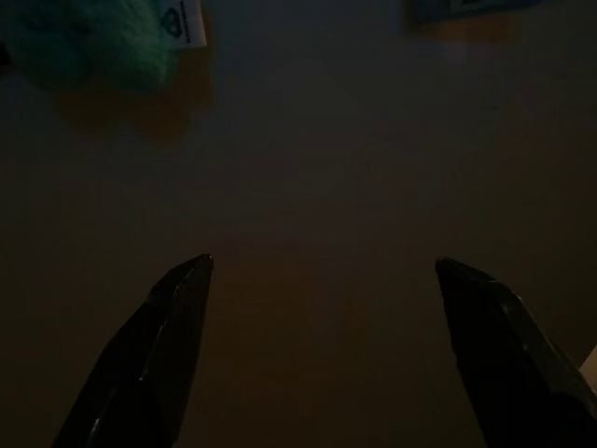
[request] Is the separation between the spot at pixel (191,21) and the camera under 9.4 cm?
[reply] No.
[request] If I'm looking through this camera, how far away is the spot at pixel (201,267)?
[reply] About 10.4 cm.
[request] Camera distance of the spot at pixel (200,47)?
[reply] About 17.7 cm.
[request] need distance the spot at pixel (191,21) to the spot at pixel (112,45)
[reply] About 3.6 cm.
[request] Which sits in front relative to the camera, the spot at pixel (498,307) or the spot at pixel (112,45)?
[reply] The spot at pixel (498,307).
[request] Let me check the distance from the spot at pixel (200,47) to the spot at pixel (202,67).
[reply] About 0.9 cm.
